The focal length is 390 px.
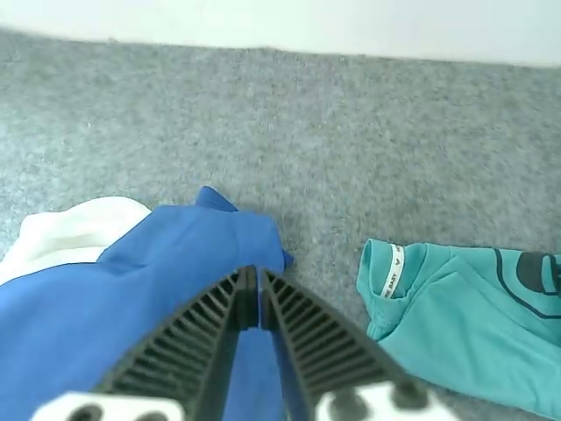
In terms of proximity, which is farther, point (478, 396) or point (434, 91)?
point (434, 91)

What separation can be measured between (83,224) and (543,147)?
17.15 inches

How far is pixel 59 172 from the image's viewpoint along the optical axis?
15.83 inches

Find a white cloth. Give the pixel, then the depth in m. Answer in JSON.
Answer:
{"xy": [70, 232], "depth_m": 0.327}

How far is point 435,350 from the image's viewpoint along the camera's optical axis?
31.0 centimetres

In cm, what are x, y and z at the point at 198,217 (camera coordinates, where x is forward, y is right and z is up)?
(28.8, -5.9, -0.5)

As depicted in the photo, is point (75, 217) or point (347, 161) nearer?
point (75, 217)

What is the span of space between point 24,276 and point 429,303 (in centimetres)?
29.9

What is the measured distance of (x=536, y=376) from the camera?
29.7 centimetres

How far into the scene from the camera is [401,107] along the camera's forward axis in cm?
41.6

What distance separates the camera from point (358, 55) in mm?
443

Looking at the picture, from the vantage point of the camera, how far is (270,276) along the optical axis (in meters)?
0.127

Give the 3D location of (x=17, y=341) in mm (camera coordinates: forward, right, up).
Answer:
(237, -156, -78)

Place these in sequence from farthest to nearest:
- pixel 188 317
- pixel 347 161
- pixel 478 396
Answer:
1. pixel 347 161
2. pixel 478 396
3. pixel 188 317

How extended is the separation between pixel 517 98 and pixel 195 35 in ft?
1.160

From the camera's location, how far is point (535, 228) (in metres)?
0.363

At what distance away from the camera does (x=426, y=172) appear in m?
0.388

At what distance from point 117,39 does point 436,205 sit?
398 mm
